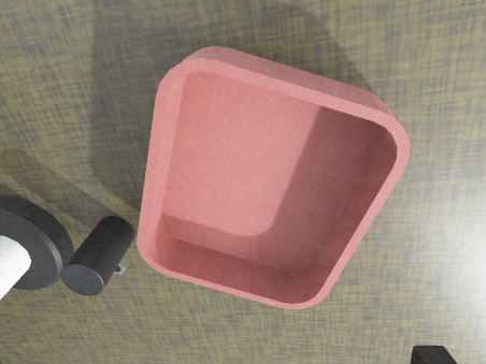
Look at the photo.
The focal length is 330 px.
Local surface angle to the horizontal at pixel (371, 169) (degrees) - 89 deg
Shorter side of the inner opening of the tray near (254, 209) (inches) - 4.8 in
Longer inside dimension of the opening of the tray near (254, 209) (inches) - 5.5 in
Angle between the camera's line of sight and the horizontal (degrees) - 59 deg
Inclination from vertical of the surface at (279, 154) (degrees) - 90 deg
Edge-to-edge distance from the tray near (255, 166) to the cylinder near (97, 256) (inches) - 0.9 in
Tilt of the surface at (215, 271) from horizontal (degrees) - 90 deg
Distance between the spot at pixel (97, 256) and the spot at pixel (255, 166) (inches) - 4.9 in
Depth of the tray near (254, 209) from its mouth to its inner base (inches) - 1.2 in
